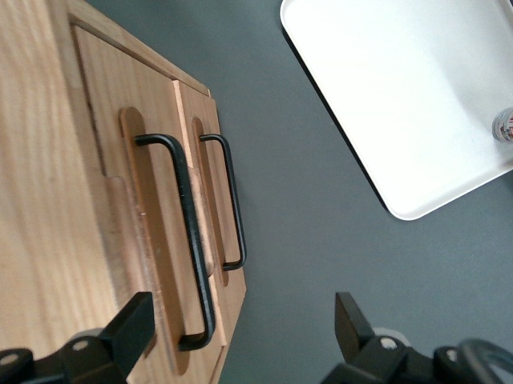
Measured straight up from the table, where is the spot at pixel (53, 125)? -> Its height is 0.334 meters.
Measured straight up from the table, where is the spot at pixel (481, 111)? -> It's 0.000 meters up.
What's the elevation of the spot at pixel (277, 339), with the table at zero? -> It's 0.000 meters up.
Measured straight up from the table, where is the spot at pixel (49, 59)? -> Its height is 0.334 meters.
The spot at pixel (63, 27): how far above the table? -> Its height is 0.324 meters.
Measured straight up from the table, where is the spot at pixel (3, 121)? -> It's 0.333 meters up.
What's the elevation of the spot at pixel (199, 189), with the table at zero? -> Its height is 0.151 meters.
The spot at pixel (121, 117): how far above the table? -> Its height is 0.288 meters.
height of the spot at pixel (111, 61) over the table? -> Its height is 0.280 meters.
